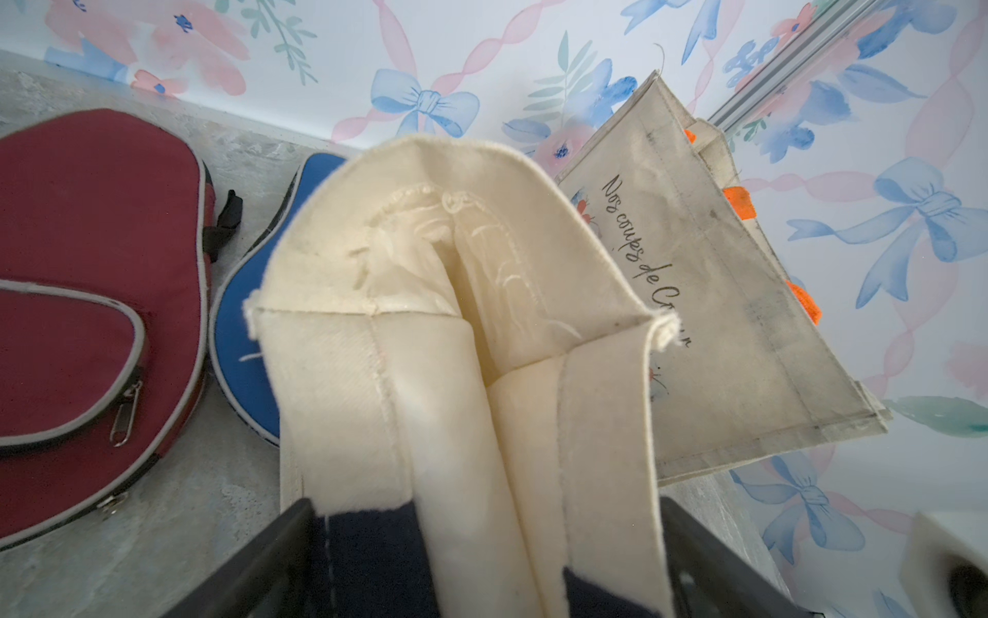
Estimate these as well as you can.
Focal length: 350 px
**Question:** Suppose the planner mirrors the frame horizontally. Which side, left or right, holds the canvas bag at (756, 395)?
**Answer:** Left

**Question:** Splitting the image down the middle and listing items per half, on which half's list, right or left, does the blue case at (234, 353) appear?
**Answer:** Left

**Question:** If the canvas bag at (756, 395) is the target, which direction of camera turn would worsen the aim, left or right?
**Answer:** Left

